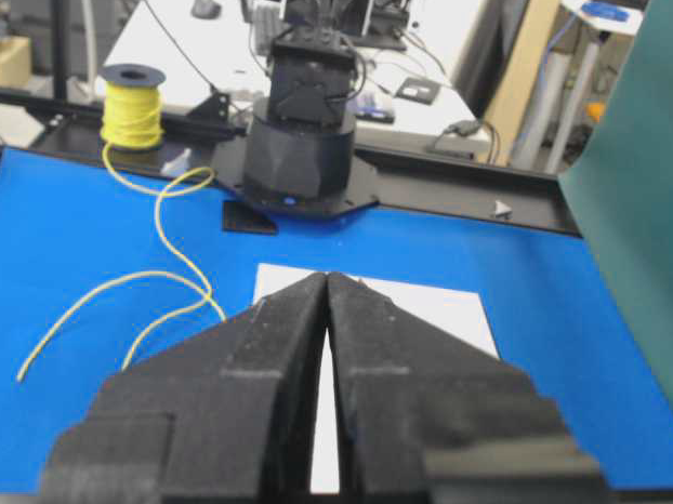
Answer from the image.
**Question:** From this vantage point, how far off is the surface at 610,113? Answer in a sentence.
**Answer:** Seen from the camera, the surface at 610,113 lies at a depth of 705 mm.

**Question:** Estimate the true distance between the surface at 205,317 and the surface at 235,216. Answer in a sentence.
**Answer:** The 3D distance between the surface at 205,317 and the surface at 235,216 comes to 185 mm.

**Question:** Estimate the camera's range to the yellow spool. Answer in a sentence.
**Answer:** Relative to the camera, the yellow spool sits at a depth of 852 mm.

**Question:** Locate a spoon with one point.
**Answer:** I can't answer that: there isn't a spoon in the photo.

